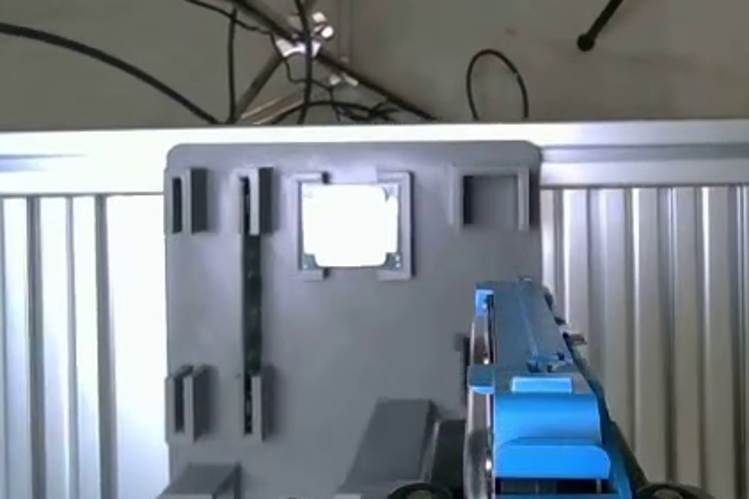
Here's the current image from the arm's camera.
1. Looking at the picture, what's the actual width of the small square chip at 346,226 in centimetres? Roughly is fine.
5 cm
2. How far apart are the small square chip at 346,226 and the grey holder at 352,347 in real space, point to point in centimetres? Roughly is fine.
7 cm
